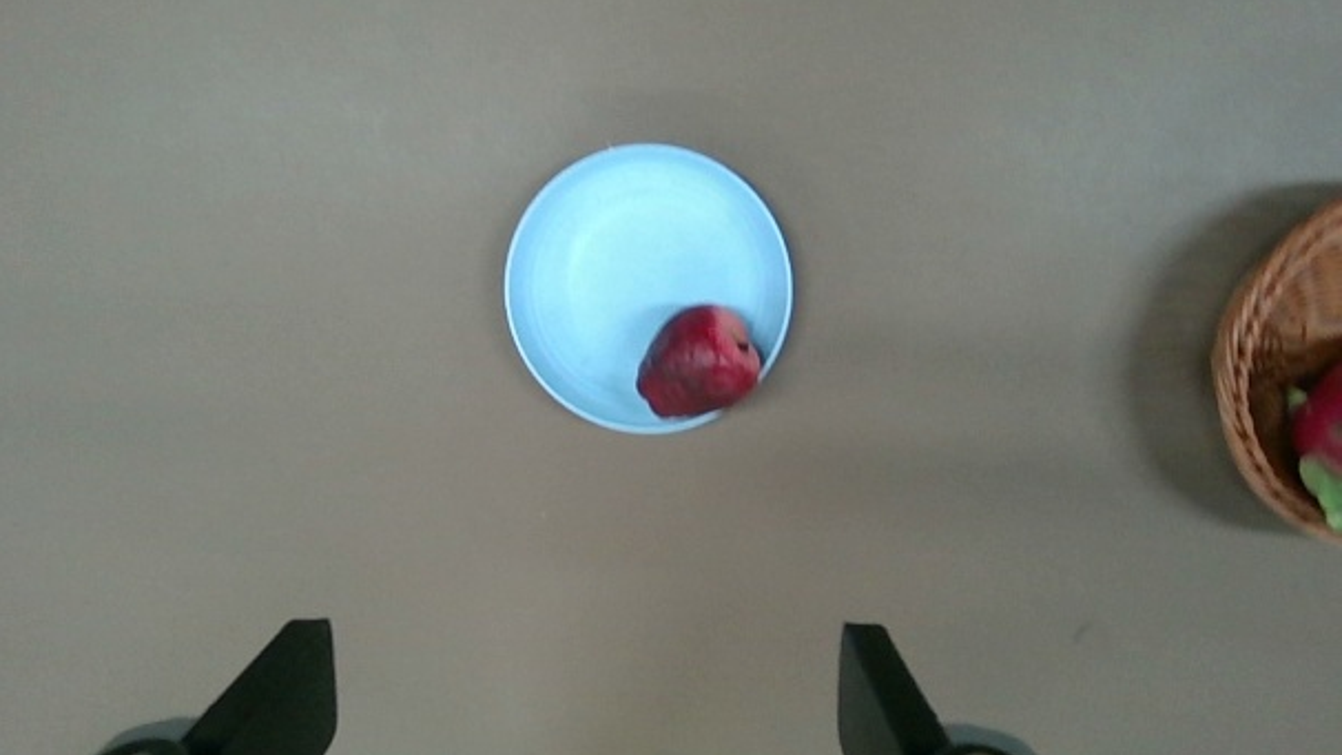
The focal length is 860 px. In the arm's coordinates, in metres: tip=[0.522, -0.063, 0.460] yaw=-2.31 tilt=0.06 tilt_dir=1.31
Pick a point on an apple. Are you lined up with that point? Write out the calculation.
Apple: pixel (700, 359)
Spot straight below the gripper: (658, 373)
Offset right in the image ≈ 0.027 m
Offset up in the image ≈ 0.010 m
Image right, in the arm's axes = (cos(yaw), sin(yaw)) = (cos(-2.31), sin(-2.31)) = (-0.674, -0.739)
Image up, in the arm's axes = (-sin(yaw), cos(yaw)) = (0.739, -0.674)
Move = offset right × image right + offset up × image up = 0.027 × (-0.674, -0.739) + 0.010 × (0.739, -0.674) = (-0.011, -0.027) m
Target = tip + move = (0.522, -0.063) + (-0.011, -0.027) = (0.511, -0.090) m
Length of the move = √((-0.011)² + (-0.027)²) = 0.029 m
Lined up (within 0.02 m)? 0.029 ≥ 0.02, so no
